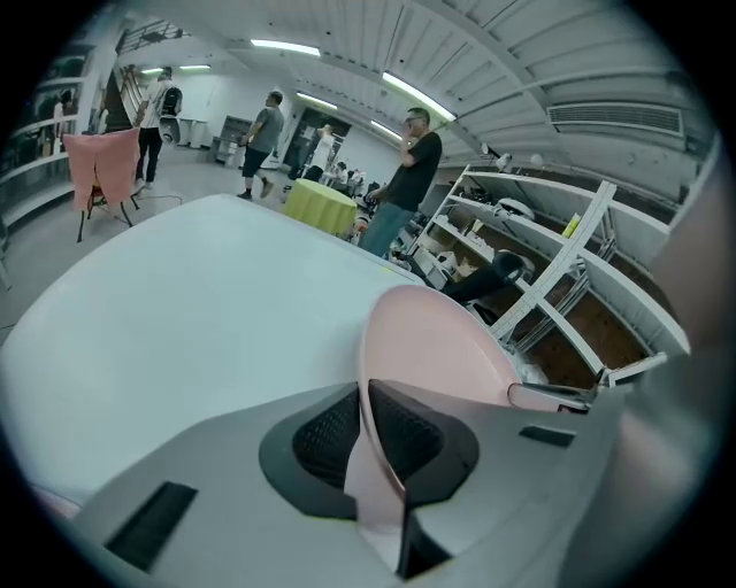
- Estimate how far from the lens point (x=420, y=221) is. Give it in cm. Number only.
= 382.3
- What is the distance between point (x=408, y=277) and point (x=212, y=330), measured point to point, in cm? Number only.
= 44.4
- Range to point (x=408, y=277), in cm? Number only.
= 47.9
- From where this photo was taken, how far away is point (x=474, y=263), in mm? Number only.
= 2216
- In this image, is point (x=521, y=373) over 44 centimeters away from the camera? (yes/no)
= Yes
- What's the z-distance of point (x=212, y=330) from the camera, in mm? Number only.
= 128
